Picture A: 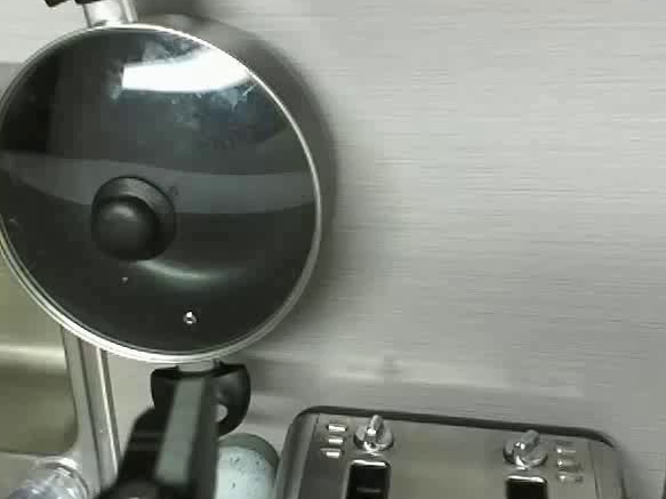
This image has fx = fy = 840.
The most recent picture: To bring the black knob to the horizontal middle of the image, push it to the right.
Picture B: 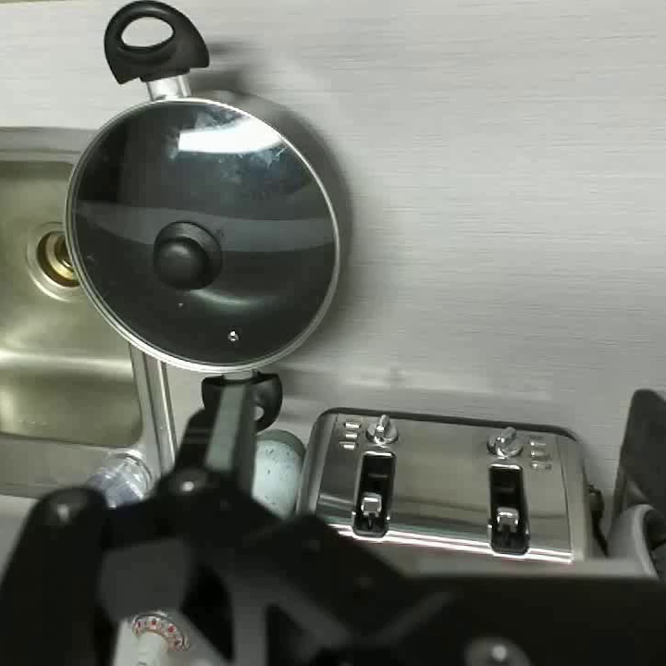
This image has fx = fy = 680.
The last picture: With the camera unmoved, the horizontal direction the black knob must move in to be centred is right.
